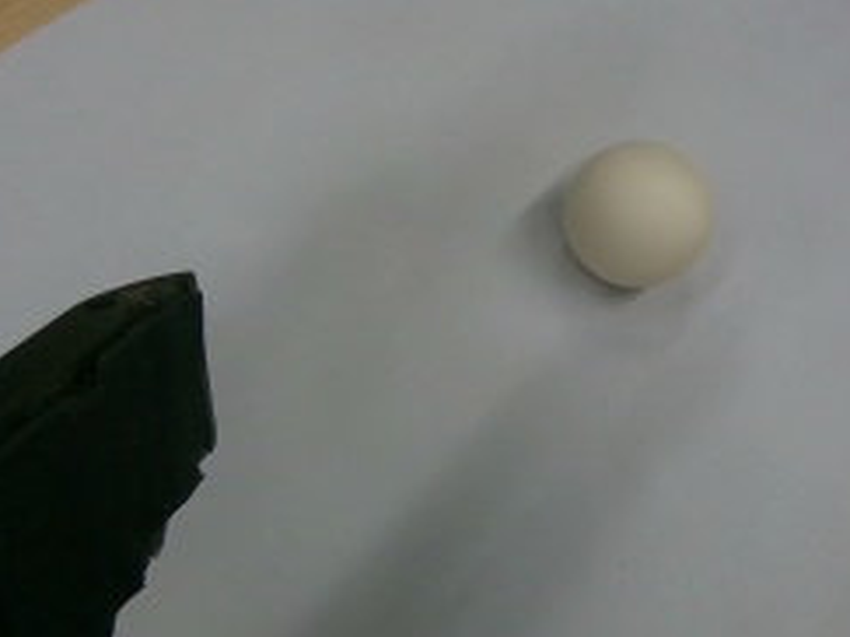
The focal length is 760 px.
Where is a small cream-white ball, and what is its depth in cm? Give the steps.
Position in the image: (638, 201)
Edge pixels: (564, 215), (711, 215)
Span in pixels = 711 - 564 = 147 px
Physical span ≈ 3.9 cm
Depth = focal length · physical span / span in pixels = 760 · 3.9 / 147 = 20.2 cm
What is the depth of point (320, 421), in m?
0.197
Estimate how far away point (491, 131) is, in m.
0.243
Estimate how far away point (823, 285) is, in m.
0.229
